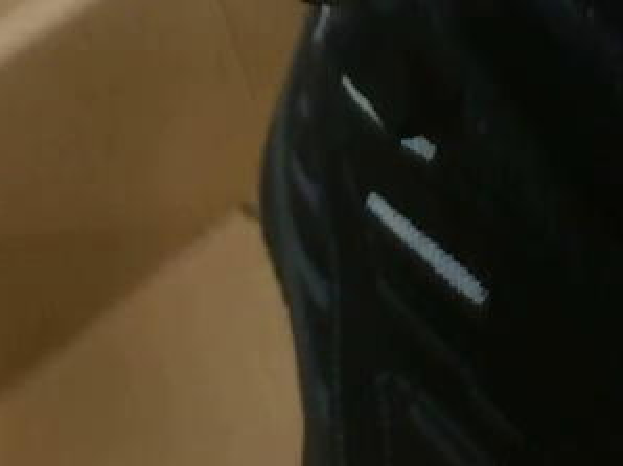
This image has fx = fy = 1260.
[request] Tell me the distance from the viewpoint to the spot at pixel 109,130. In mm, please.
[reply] 435 millimeters
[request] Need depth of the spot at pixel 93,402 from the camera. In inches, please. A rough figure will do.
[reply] 18 inches
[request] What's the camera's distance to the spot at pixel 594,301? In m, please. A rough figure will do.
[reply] 0.12 meters
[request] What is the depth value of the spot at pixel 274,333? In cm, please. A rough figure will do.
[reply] 46 centimeters
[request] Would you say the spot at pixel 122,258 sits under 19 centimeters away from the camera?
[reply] no
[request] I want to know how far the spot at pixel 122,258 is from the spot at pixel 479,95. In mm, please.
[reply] 352 millimeters
